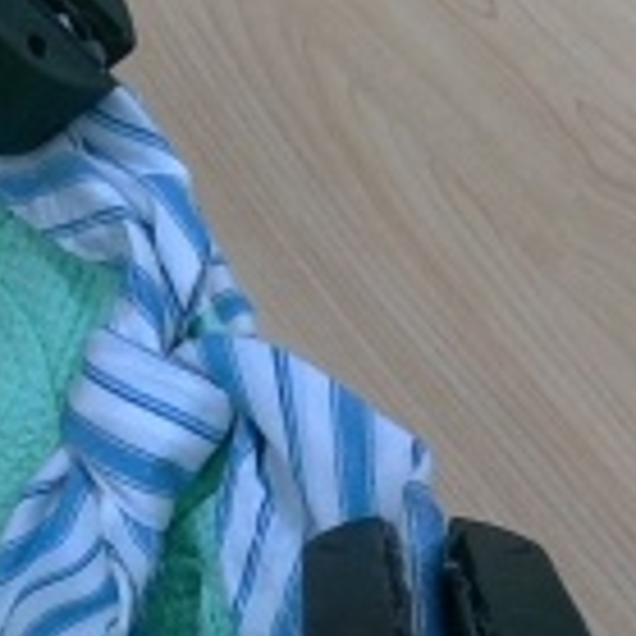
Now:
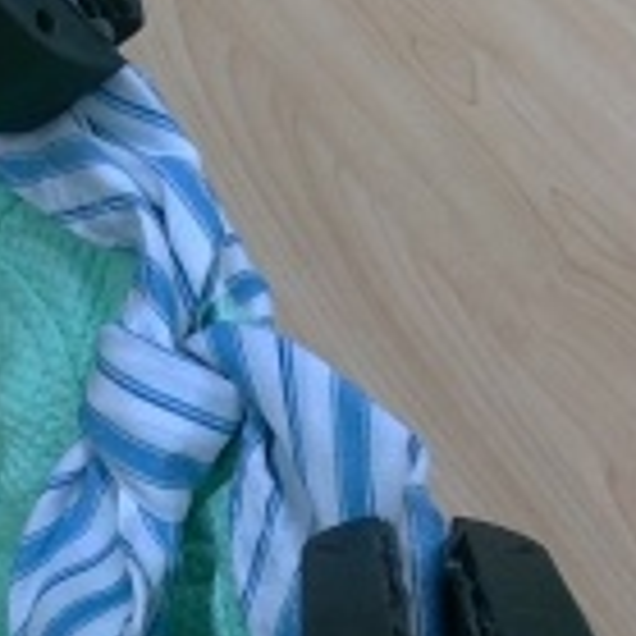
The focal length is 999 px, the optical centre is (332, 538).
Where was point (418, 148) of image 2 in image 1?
[435, 66]
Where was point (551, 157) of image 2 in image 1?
[575, 69]
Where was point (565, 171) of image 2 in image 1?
[590, 82]
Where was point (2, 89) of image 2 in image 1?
moved
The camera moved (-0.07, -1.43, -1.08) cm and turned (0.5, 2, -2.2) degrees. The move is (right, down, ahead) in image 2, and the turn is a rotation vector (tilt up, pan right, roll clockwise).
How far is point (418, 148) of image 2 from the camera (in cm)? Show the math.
Same point in image 1: (435, 66)
Lens distortion: small
Without the rotation = (435, 66) rotated by (-0.5, -2, 2.2) degrees = (417, 82)
Disparity in y = 82 - 148 = -66 px
Pixels from centre = 82 - 538 = -456 px
Depth = (focal length × move down - pixels from centre × move ahead) / disparity = (999 × (-1.43) - (-456) × (-1.08)) / (-66) = (-1428.57 - 492.48) / (-66) = -1921.05 / (-66) = 29.1 cm
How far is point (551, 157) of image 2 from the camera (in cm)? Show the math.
Same point in image 1: (575, 69)
Lens distortion: small
Without the rotation = (575, 69) rotated by (-0.5, -2, 2.2) degrees = (555, 92)
Disparity in y = 92 - 157 = -65 px
Pixels from centre = 92 - 538 = -446 px
Depth = (focal length × move down - pixels from centre × move ahead) / disparity = (999 × (-1.43) - (-446) × (-1.08)) / (-65) = (-1428.57 - 481.68) / (-65) = -1910.25 / (-65) = 29.4 cm
